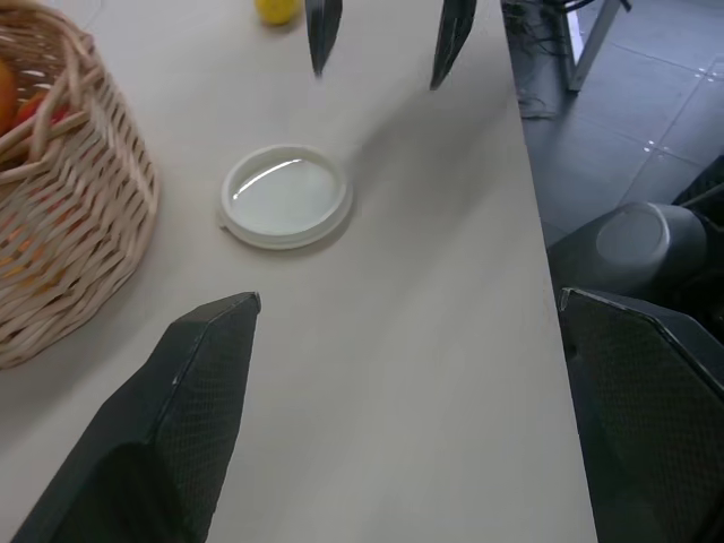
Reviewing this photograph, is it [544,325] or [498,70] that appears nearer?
[544,325]

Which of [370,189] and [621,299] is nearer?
[621,299]

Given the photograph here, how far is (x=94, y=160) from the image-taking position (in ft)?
0.68

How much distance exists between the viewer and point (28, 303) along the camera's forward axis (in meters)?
0.21

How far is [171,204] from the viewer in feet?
0.90

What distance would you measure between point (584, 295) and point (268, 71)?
33.0 centimetres

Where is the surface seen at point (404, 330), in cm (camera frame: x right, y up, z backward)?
(2.1, -2.8, -22.3)

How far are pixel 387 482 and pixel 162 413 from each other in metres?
0.15

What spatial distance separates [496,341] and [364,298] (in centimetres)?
6.9

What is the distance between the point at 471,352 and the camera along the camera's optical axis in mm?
215

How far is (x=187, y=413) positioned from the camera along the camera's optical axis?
0.210 ft

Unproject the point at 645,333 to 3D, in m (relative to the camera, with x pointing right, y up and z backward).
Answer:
(0.047, -0.010, -0.074)

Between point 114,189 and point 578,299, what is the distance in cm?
21.8

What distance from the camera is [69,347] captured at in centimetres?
22.2

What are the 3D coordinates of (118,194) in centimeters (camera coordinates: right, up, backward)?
(-12.4, 4.1, -22.5)

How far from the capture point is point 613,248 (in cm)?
37.7

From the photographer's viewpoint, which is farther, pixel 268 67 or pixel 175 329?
pixel 268 67

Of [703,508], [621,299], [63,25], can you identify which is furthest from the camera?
[63,25]

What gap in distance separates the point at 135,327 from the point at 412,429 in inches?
5.83

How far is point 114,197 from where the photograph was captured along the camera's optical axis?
0.22m

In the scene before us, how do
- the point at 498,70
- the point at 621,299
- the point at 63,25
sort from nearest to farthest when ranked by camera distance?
the point at 621,299 < the point at 63,25 < the point at 498,70

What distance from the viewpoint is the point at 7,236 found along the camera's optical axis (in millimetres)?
191

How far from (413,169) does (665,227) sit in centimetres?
22.8
